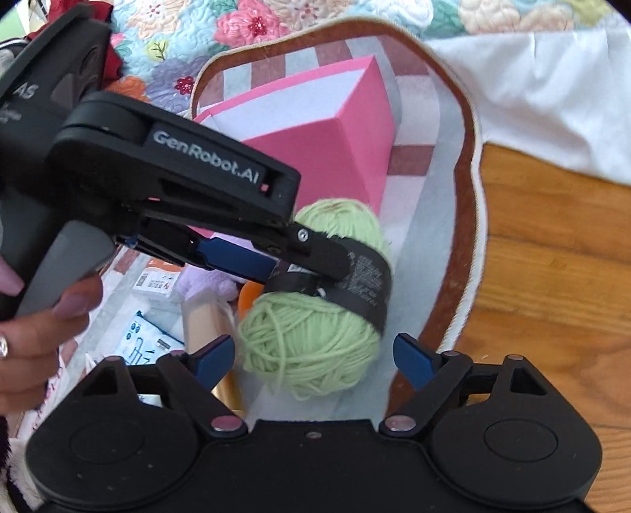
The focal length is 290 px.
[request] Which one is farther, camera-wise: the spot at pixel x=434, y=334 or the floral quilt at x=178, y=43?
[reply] floral quilt at x=178, y=43
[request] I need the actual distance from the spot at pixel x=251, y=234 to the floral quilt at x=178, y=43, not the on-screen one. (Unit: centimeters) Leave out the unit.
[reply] 56.9
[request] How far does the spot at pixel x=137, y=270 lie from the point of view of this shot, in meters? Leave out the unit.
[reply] 0.385
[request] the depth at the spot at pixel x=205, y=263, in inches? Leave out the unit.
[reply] 6.8
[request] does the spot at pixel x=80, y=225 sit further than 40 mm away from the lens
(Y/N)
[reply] Y
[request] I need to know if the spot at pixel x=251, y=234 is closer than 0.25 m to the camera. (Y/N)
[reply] Y
